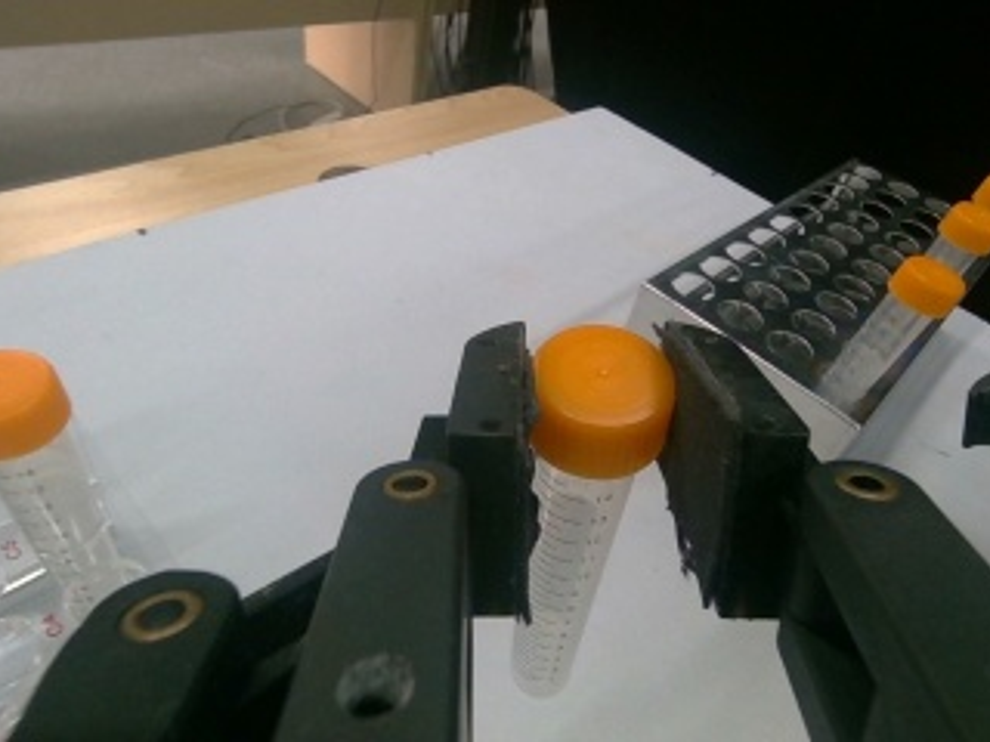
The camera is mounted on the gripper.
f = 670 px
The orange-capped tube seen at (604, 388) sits 4 inches from the camera.
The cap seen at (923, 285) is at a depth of 9 inches.
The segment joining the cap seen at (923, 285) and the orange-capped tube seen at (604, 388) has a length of 7 inches.
